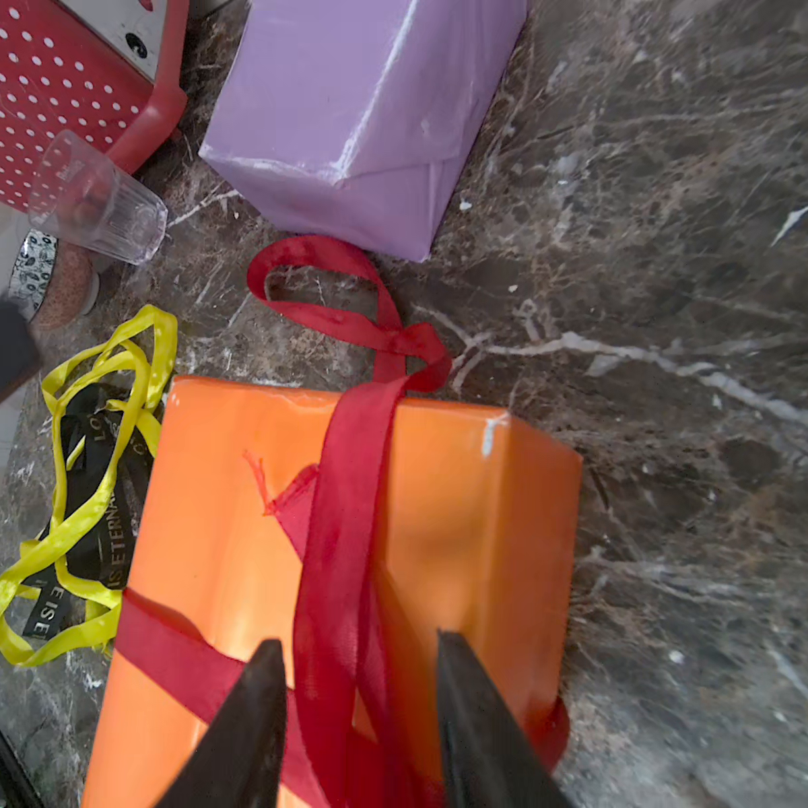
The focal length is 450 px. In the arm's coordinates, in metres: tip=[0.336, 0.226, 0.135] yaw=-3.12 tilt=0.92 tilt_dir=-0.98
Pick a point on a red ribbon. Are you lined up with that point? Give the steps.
Red ribbon: at (344, 530)
Spot straight below the gripper: (398, 645)
Error right in the picture ≈ -0.010 m
Error up in the picture ≈ 0.024 m
Picture right, in the arm's axes = (cos(yaw), sin(yaw)) = (cos(-3.12), sin(-3.12)) = (-1.000, -0.022)
Picture up, in the arm's axes = (-sin(yaw), cos(yaw)) = (0.022, -1.000)
Move = error right * picture right + error up * picture up = -0.010 * (-1.000, -0.022) + 0.024 * (0.022, -1.000) = (0.011, -0.024) m
Goal = tip + move = (0.336, 0.226) + (0.011, -0.024) = (0.347, 0.202) m
Length of the move = sqrt(0.011^2 + (-0.024)^2) = 0.026 m
Lined up (within 0.02 m)? 0.026 >= 0.02, so no
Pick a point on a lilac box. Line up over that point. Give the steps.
Lilac box: at (360, 104)
Spot straight below the gripper: (398, 645)
Error right in the picture ≈ -0.031 m
Error up in the picture ≈ 0.193 m
Picture right, in the arm's axes = (cos(yaw), sin(yaw)) = (cos(-3.12), sin(-3.12)) = (-1.000, -0.022)
Picture up, in the arm's axes = (-sin(yaw), cos(yaw)) = (0.022, -1.000)
Move = error right * picture right + error up * picture up = -0.031 * (-1.000, -0.022) + 0.193 * (0.022, -1.000) = (0.035, -0.192) m
Goal = tip + move = (0.336, 0.226) + (0.035, -0.192) = (0.371, 0.034) m
Length of the move = sqrt(0.035^2 + (-0.192)^2) = 0.195 m
Lined up already (within 0.02 m)? 0.195 >= 0.02, so no
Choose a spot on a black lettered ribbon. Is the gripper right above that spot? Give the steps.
Black lettered ribbon: at (106, 525)
Spot straight below the gripper: (398, 645)
Error right in the picture ≈ -0.328 m
Error up in the picture ≈ 0.029 m
Picture right, in the arm's axes = (cos(yaw), sin(yaw)) = (cos(-3.12), sin(-3.12)) = (-1.000, -0.022)
Picture up, in the arm's axes = (-sin(yaw), cos(yaw)) = (0.022, -1.000)
Move = error right * picture right + error up * picture up = -0.328 * (-1.000, -0.022) + 0.029 * (0.022, -1.000) = (0.329, -0.022) m
Goal = tip + move = (0.336, 0.226) + (0.329, -0.022) = (0.665, 0.204) m
Length of the move = sqrt(0.329^2 + (-0.022)^2) = 0.330 m
Lined up (within 0.02 m)? 0.330 >= 0.02, so no
